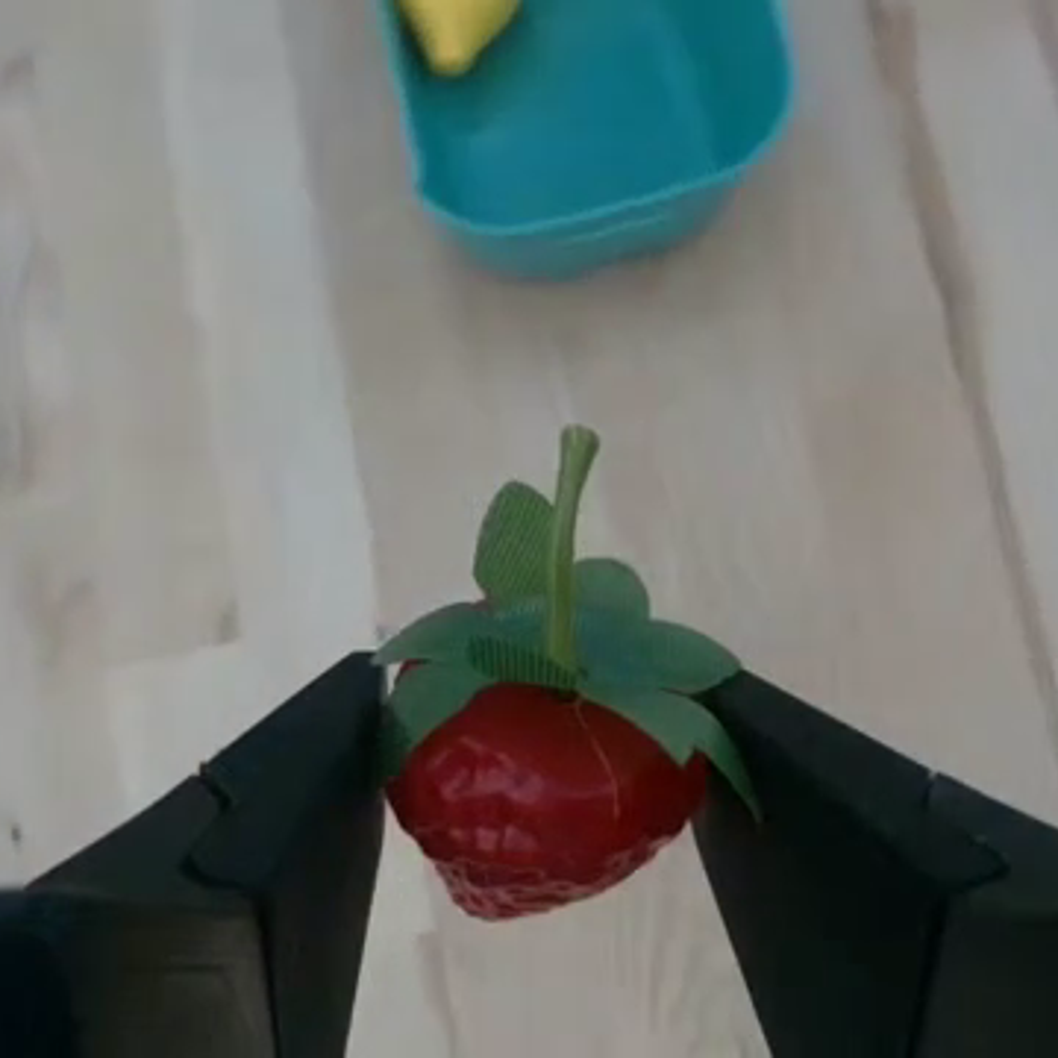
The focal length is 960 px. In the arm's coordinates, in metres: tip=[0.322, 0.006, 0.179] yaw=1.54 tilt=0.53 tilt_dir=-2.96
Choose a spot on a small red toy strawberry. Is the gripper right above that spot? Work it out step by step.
Small red toy strawberry: pixel (553, 745)
Spot straight below the gripper: (542, 703)
Offset right in the image ≈ 0.002 m
Offset up in the image ≈ -0.004 m
Image right, in the arm's axes = (cos(yaw), sin(yaw)) = (cos(1.54), sin(1.54)) = (0.031, 1.000)
Image up, in the arm's axes = (-sin(yaw), cos(yaw)) = (-1.000, 0.031)
Move = offset right × image right + offset up × image up = 0.002 × (0.031, 1.000) + (-0.004) × (-1.000, 0.031) = (0.004, 0.002) m
Goal = tip + move = (0.322, 0.006) + (0.004, 0.002) = (0.326, 0.008) m
Length of the move = √(0.004² + 0.002²) = 0.004 m
Lined up (within 0.02 m)? 0.004 < 0.02, so yes
